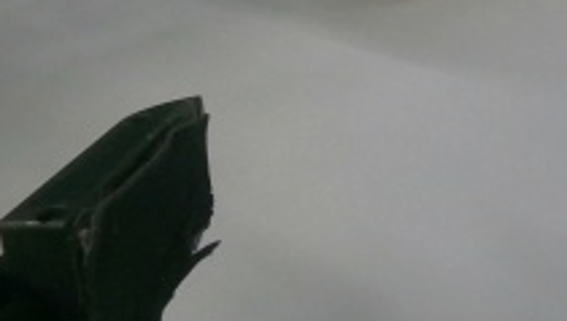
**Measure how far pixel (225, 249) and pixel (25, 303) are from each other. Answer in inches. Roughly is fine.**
Approximately 5 in.

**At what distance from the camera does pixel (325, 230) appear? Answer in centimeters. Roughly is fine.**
Approximately 19 cm.

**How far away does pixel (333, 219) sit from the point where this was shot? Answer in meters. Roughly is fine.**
Approximately 0.19 m.

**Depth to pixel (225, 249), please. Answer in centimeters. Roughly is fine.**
Approximately 20 cm.

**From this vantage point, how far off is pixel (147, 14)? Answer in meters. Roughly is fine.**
Approximately 0.32 m.

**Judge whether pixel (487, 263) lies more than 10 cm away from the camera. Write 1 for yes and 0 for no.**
1

